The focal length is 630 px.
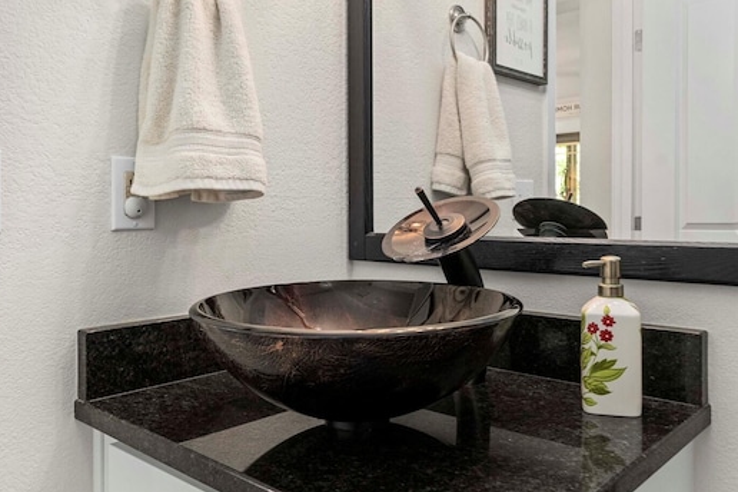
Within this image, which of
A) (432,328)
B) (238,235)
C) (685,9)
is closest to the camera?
(432,328)

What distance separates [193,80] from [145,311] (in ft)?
1.26

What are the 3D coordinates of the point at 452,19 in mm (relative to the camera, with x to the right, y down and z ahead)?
(166, -449, 1240)

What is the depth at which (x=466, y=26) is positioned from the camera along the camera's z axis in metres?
1.23

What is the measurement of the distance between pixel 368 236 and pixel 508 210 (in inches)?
12.5

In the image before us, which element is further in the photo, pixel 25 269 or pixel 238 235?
pixel 238 235

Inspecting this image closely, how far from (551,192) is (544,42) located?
0.27 m

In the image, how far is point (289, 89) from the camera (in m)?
1.24

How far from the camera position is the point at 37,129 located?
36.5 inches

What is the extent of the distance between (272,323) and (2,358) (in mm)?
378

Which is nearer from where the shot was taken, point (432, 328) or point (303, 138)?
point (432, 328)

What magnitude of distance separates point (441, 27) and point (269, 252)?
1.86 feet

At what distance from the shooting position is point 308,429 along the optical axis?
2.70 ft

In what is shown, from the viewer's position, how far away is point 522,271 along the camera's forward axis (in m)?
1.06

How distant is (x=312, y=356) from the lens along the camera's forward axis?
2.17ft

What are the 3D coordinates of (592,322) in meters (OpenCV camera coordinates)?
(0.31, 0.10, 0.84)

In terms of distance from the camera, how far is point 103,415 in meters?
0.90

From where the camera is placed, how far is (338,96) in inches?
52.8

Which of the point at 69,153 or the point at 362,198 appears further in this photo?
the point at 362,198

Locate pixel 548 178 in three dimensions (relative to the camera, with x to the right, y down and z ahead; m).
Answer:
(0.31, -0.12, 1.07)

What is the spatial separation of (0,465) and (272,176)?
25.1 inches

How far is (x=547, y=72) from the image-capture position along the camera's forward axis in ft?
3.54

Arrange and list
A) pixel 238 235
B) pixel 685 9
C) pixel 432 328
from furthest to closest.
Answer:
pixel 238 235 → pixel 685 9 → pixel 432 328
